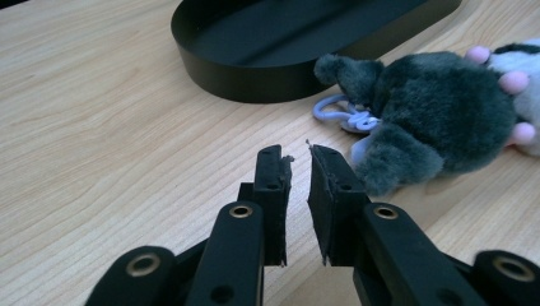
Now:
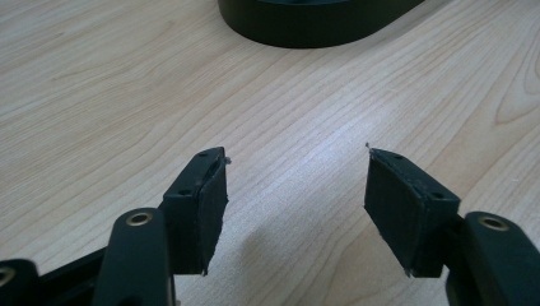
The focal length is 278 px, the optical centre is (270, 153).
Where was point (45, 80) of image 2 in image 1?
[5, 125]
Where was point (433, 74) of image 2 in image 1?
hidden
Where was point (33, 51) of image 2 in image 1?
[1, 93]
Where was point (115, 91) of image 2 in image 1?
[69, 140]
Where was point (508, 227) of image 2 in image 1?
on the gripper
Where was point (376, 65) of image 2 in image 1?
[321, 125]
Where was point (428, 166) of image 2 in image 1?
hidden
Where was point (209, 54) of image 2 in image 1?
[165, 105]
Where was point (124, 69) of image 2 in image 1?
[82, 117]
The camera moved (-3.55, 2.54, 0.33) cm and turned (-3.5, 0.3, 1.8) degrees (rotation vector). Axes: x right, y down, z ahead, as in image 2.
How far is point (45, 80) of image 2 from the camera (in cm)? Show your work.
In image 1: (5, 125)
Lens distortion: small
Corrected for the turn = (5, 125) rotated by (3.5, -0.3, -1.8) degrees = (-1, 116)
Parallax in x = -1 - 45 = -46 px
Pixels from centre = -1 - 270 = -271 px
Depth = (focal length * move right - pixels from centre * move ahead) / parallax = (278 * (-3.55) - (-271) * 0.33) / (-46) = (-986.9 - (-89.43)) / (-46) = -897.47 / (-46) = 19.5 cm
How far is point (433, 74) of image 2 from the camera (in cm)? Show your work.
In image 1: hidden, so can't triangulate
Depth ~ 16.5 cm
